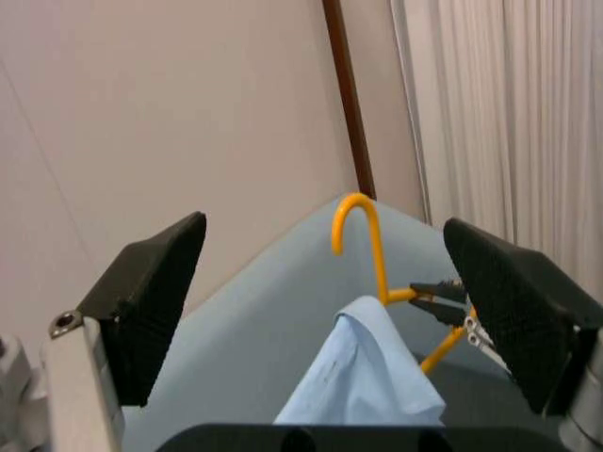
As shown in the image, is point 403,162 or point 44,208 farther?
point 403,162

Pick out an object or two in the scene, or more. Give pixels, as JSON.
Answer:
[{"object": "hanger hook", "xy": [376, 237]}]

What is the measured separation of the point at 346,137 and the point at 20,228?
78.9 cm

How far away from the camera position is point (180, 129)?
630mm

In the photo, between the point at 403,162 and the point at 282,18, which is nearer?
the point at 282,18

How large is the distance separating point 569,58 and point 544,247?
0.469 metres

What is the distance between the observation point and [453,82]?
40.49 inches

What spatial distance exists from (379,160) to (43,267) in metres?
0.915

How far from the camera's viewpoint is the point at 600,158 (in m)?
0.825

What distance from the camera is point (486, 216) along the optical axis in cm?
112.7

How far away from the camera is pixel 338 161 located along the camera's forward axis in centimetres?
93.8

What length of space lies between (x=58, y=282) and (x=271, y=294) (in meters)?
0.389

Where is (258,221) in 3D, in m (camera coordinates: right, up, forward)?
(-0.100, 0.011, 0.754)

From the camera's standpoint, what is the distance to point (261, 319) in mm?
668

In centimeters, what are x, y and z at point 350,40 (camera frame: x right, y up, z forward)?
(16.1, 43.4, 94.2)

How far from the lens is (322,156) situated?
2.929 ft

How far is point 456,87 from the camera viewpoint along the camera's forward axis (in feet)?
3.368

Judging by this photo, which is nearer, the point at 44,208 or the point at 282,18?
the point at 44,208
